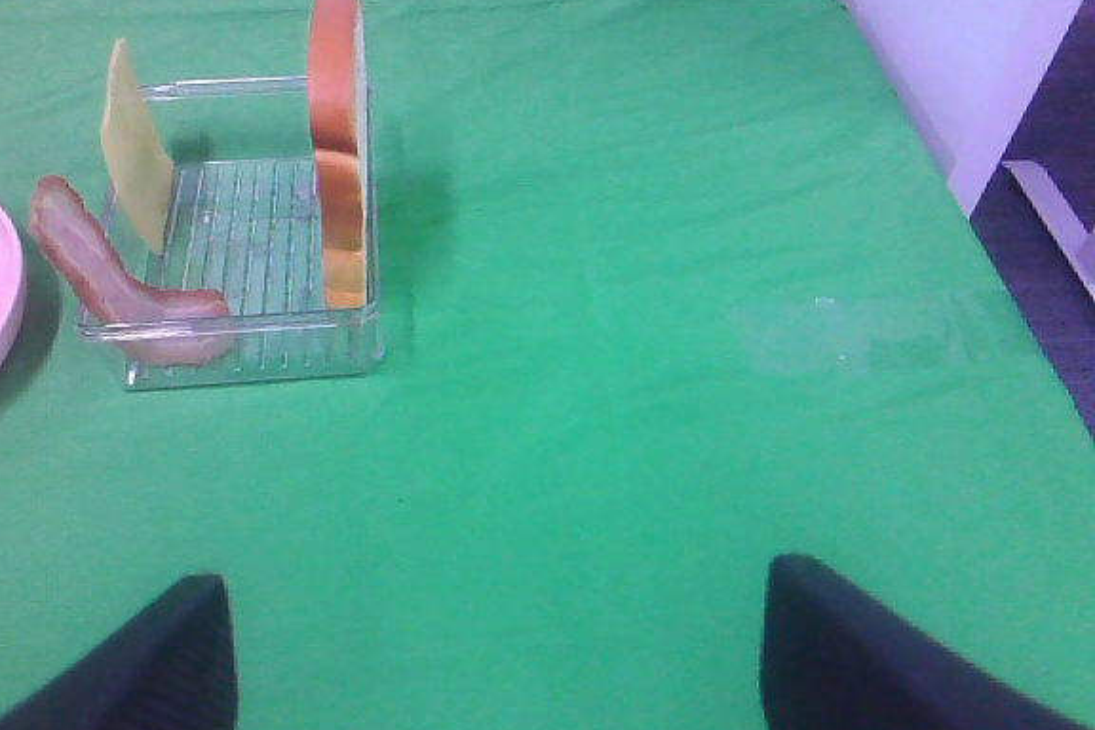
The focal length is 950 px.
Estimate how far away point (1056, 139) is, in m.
1.44
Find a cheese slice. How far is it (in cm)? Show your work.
Location: (137, 160)
Endpoints: (109, 64), (165, 244)
Size in the image = √((165 − 109)² + (244 − 64)²) = 189 px
Actual size ≈ 9.5 cm
Depth = focal length × actual size / size in the image = 950 × 9.5 / 189 = 47.8 cm
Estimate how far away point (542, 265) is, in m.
0.51
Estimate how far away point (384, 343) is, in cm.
47.7
